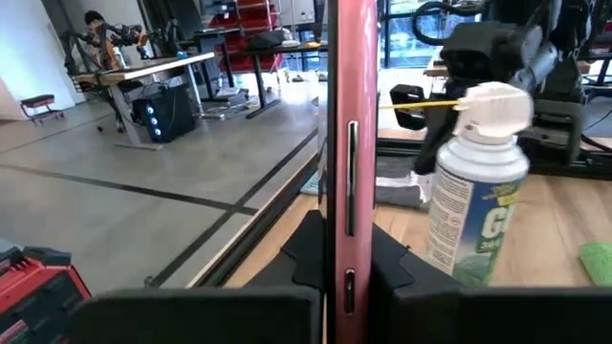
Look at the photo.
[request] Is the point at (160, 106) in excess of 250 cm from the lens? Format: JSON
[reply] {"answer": true}
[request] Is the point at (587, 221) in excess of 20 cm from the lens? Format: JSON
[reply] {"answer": true}
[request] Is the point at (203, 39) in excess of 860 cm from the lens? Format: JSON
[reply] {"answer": false}
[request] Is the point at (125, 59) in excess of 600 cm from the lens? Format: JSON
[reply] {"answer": false}
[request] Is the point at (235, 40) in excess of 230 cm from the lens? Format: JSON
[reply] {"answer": true}
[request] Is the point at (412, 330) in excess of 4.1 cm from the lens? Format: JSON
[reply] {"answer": true}
